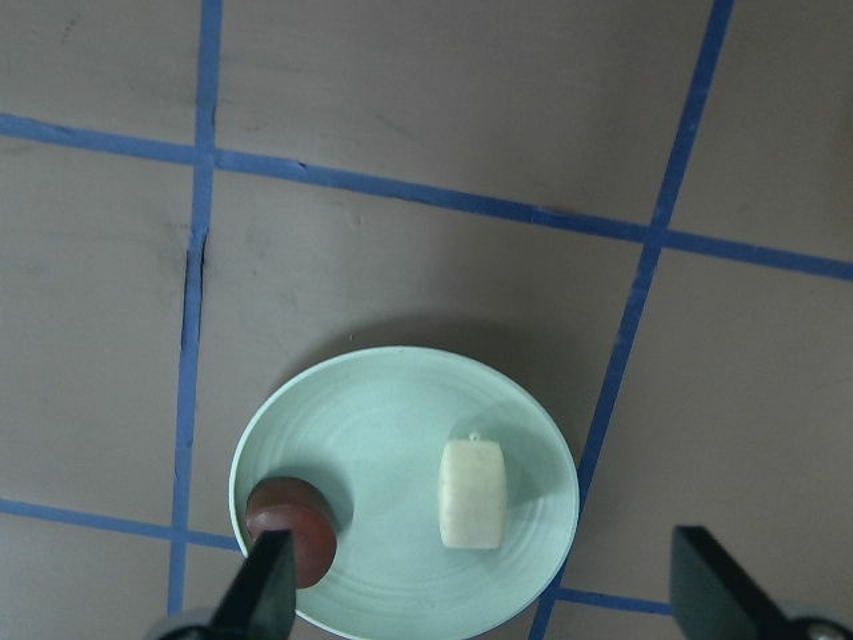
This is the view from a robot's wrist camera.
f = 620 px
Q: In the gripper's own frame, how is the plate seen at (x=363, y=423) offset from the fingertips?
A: 52 millimetres left; 23 millimetres down; 200 millimetres forward.
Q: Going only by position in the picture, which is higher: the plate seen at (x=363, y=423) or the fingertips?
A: The plate seen at (x=363, y=423).
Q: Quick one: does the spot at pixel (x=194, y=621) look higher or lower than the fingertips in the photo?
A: Lower.
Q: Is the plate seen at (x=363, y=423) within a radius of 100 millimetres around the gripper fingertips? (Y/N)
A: N.
